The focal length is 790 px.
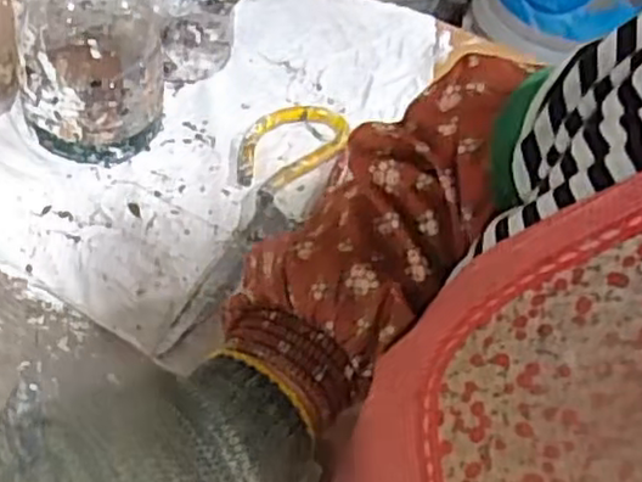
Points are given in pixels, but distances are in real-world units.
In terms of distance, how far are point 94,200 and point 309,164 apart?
0.497ft

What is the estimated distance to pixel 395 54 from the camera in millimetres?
672

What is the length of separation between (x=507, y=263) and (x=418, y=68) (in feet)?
1.284

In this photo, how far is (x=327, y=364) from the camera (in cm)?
33.7

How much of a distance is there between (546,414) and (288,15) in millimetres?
484

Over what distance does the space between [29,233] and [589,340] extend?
34.1 cm

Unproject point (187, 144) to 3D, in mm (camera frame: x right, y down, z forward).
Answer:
(-95, -69, 557)

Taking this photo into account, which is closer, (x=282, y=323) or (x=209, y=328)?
(x=282, y=323)

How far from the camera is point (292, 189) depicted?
1.826 ft

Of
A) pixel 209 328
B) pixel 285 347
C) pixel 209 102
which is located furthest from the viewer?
pixel 209 102

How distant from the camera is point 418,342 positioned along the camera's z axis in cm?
31.9

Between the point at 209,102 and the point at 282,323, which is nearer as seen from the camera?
the point at 282,323

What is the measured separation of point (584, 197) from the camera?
0.964 feet

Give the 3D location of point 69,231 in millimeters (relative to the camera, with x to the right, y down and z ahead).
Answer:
(-161, -5, 489)

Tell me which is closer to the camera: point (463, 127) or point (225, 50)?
point (463, 127)

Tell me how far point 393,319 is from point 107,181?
0.833ft

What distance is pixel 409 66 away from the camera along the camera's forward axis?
0.665 m

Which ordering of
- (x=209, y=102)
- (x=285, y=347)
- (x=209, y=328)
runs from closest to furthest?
1. (x=285, y=347)
2. (x=209, y=328)
3. (x=209, y=102)

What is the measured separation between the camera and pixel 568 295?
27.4 centimetres

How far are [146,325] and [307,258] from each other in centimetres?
15.2

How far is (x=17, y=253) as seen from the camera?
1.547 ft

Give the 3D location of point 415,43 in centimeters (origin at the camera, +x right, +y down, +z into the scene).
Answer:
(7.0, -16.2, 68.3)

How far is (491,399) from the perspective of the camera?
276mm
